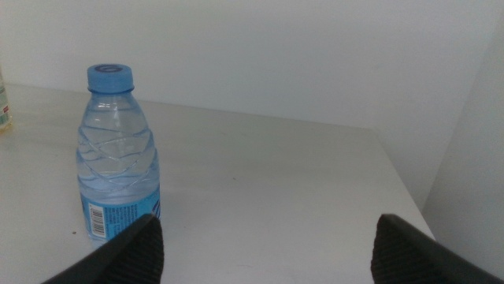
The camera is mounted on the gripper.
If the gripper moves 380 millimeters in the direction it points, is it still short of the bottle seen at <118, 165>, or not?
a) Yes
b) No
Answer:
b
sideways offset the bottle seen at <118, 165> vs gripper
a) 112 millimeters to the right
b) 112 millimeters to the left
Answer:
b
